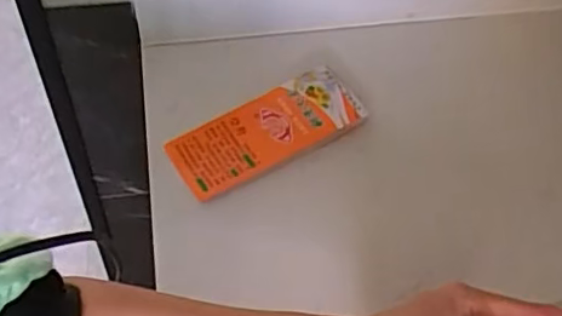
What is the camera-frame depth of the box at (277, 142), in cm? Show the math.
Edge pixels: (179, 177), (351, 90)
Physical size across the view ≈ 14.7 cm
Size in pixels = √((351 − 179)² + (177 − 90)²) = 193 px
Focal length ≈ 690 px
Depth = focal length × physical size ÷ size in pixels = 690 × 14.7 ÷ 193 = 52.6 cm
